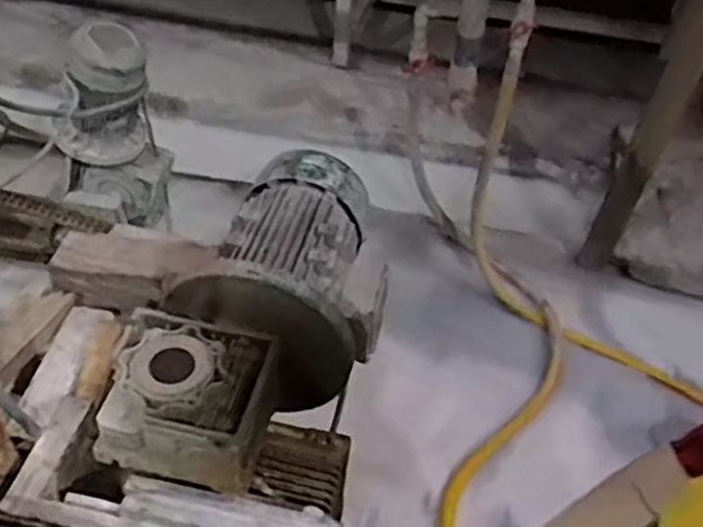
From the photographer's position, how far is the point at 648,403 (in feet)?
5.378

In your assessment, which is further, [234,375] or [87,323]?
[87,323]

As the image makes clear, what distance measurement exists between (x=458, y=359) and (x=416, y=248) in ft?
1.162

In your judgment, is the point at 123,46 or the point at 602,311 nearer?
the point at 123,46

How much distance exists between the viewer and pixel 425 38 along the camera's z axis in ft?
5.263

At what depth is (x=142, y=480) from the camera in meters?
0.673

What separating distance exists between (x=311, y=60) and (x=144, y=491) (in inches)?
80.47

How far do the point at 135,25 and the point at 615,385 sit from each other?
80.06 inches

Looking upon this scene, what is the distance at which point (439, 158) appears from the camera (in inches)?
87.64

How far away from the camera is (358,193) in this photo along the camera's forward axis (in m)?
0.841

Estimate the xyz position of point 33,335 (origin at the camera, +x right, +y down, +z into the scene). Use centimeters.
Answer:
(-43.8, 9.9, 99.8)

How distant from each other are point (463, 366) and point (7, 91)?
192.7 centimetres

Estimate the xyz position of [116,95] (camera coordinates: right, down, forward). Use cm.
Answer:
(-44.5, -31.9, 137.9)

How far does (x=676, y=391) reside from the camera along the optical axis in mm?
1666

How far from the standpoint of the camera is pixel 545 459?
1546 millimetres

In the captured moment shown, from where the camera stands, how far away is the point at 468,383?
167.2 cm

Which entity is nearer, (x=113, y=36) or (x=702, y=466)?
(x=702, y=466)

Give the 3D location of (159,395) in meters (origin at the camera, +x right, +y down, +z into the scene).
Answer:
(-0.163, 0.112, 0.618)

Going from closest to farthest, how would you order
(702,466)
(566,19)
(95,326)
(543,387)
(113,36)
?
(702,466) < (95,326) < (113,36) < (543,387) < (566,19)

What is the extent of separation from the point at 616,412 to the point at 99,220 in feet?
3.869

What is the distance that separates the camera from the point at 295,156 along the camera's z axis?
819 millimetres

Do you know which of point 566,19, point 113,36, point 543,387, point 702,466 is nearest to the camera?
point 702,466

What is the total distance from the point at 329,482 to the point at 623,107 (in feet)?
7.324
